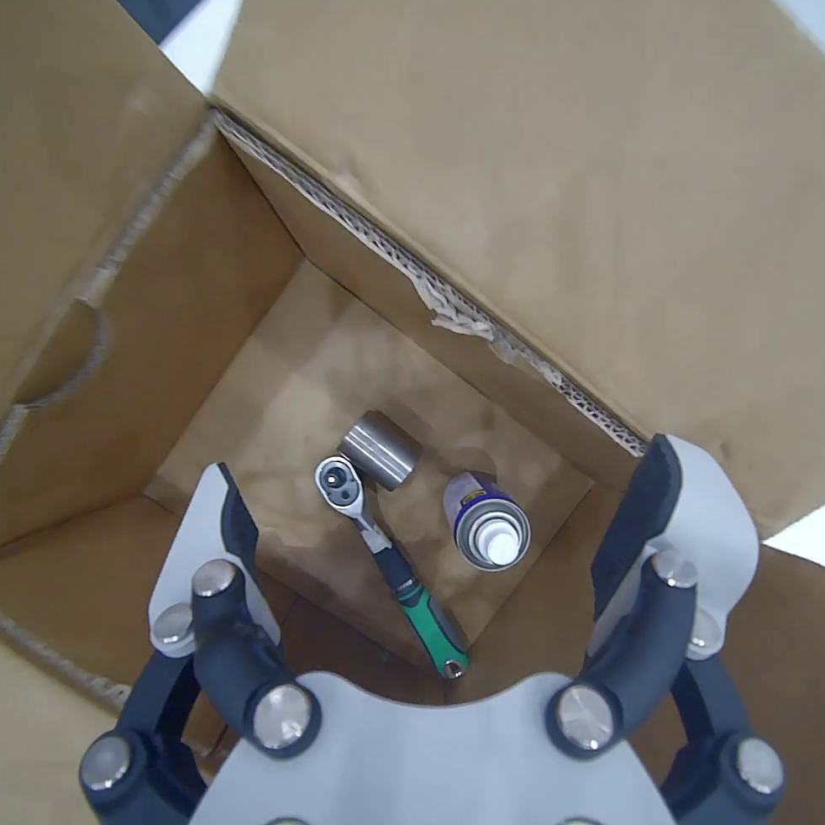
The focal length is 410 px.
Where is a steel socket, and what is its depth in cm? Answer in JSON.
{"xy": [380, 451], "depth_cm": 28.2}
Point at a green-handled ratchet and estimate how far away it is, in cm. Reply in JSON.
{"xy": [384, 550], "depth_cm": 30.5}
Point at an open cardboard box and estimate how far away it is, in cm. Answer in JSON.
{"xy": [599, 230], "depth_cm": 14.2}
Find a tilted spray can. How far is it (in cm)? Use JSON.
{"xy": [490, 522], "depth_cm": 22.1}
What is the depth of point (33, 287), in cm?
13.3
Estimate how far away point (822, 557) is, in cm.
38.0
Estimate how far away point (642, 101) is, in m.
0.12
